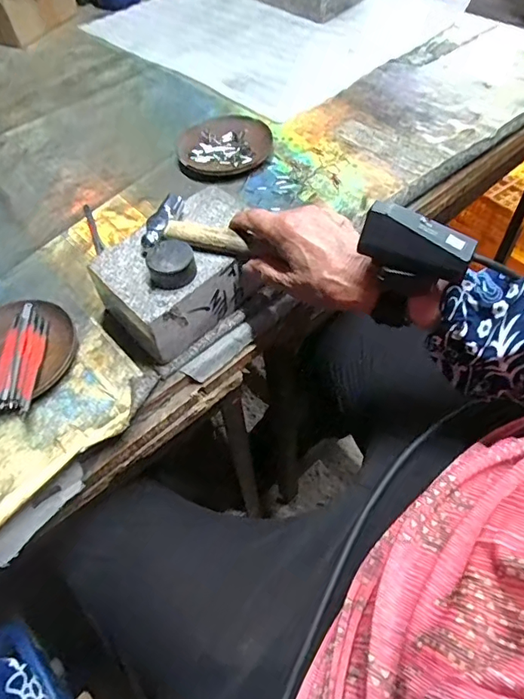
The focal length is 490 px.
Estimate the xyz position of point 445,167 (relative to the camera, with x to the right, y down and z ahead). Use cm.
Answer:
(20.0, -19.7, 53.0)

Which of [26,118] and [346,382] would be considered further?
[26,118]

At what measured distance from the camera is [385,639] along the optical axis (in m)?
0.249

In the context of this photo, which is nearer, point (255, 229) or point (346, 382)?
point (255, 229)

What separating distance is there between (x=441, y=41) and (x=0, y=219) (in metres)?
0.674

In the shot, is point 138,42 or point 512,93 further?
point 138,42

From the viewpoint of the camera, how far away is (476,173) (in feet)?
1.852

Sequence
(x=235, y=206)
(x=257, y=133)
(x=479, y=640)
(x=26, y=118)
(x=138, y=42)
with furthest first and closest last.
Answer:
(x=138, y=42), (x=26, y=118), (x=257, y=133), (x=235, y=206), (x=479, y=640)

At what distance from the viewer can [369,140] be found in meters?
0.599

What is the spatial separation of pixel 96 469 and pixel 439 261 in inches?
11.79

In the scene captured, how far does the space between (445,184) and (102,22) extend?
2.307ft

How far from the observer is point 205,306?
41.3 cm

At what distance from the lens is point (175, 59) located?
2.490ft

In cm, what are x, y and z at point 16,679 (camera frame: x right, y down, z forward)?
(-11.6, 15.6, 23.0)

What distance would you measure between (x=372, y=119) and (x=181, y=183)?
0.859 ft

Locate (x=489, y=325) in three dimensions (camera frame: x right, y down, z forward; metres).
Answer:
(0.147, -0.016, 0.316)

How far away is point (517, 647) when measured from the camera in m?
0.177

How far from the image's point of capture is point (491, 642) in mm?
190

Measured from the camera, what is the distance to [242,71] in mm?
714

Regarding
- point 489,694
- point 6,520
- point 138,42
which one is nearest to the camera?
point 489,694

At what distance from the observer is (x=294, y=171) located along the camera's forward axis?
57.4cm

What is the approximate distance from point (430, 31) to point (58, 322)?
29.23 inches

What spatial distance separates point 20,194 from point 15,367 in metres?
0.278
